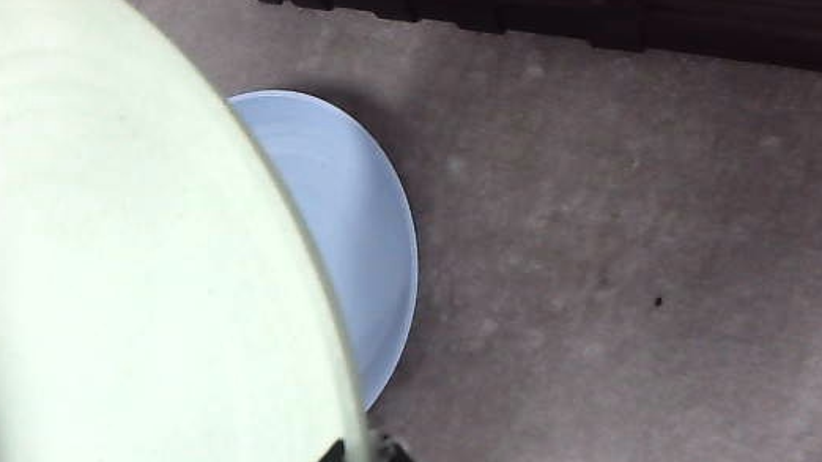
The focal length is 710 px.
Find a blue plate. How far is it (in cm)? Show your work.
Location: (347, 190)
Opposite edges: (293, 92), (404, 341)
Apparent size = √((404 − 293)² + (341 − 92)²) = 273 px
Physical size ≈ 14.5 cm
Depth = focal length × physical size ÷ apparent size = 710 × 14.5 ÷ 273 = 37.7 cm
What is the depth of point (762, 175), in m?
0.292
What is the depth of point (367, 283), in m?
0.371
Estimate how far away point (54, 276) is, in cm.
17.1
